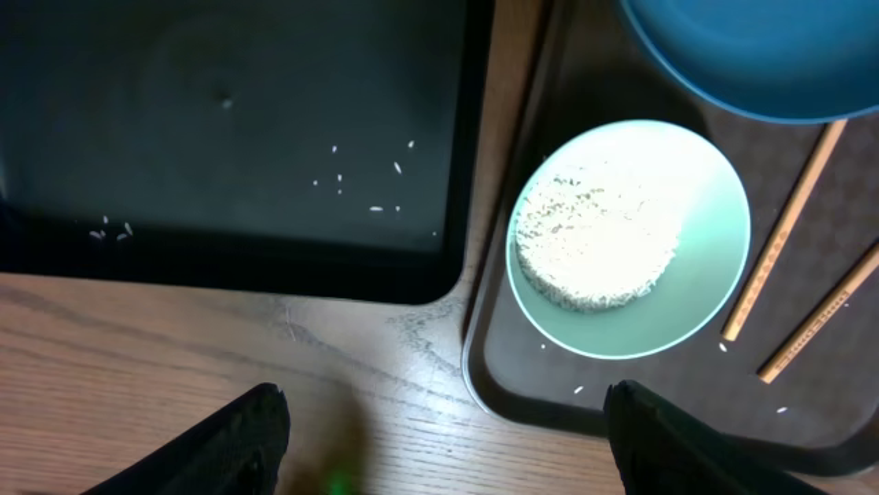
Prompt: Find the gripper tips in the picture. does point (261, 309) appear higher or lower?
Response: Point (261, 309) is higher in the picture.

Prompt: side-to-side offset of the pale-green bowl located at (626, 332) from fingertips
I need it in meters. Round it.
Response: Approximately 0.10 m to the right.

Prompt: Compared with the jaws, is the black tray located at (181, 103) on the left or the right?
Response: Left for the black tray located at (181, 103).

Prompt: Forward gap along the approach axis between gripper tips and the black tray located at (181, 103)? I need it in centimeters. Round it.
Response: 17 cm more.

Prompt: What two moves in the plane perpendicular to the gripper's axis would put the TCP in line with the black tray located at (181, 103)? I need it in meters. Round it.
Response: Shift 0.14 m to the left and 0.04 m up.

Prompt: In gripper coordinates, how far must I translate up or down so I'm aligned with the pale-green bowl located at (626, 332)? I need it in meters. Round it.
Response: You'd move 0.08 m down.

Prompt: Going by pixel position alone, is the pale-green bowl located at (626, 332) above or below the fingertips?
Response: In the picture, the pale-green bowl located at (626, 332) is above the fingertips.

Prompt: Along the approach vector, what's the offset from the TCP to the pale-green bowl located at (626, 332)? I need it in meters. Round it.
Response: Approximately 0.13 m.

